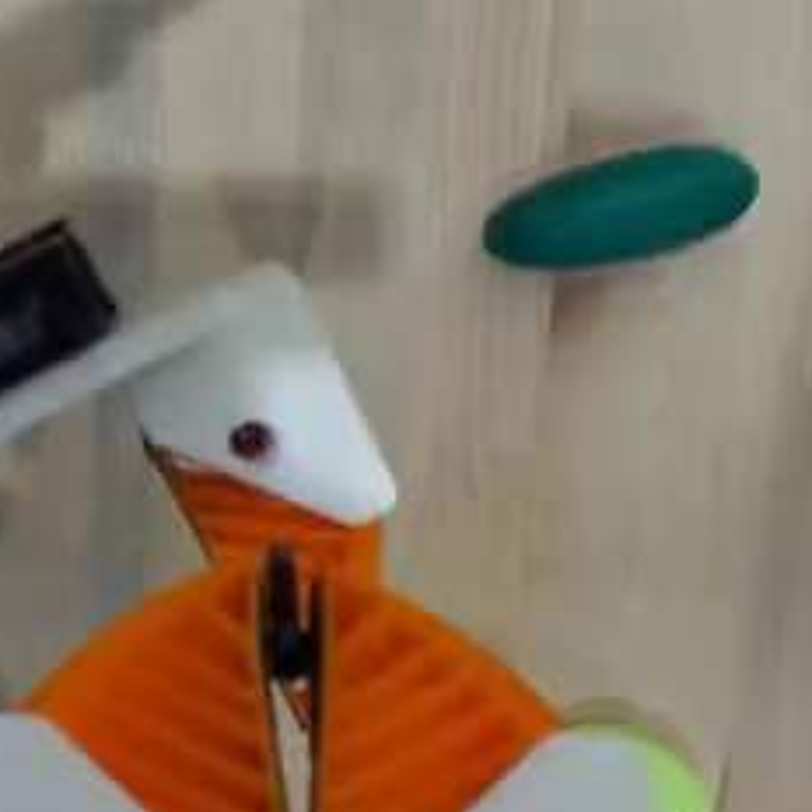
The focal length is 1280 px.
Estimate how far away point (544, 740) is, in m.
0.163
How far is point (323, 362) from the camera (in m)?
0.253
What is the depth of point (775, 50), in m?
0.438
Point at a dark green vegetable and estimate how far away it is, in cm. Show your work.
Pixel: (631, 204)
Edge pixels: (484, 244), (755, 176)
Apparent size = sqrt((755 - 484)^2 + (244 - 176)^2) = 279 px
Real size ≈ 9.0 cm
Distance from the camera = focal length * real size / apparent size = 1280 * 9.0 / 279 = 41.3 cm
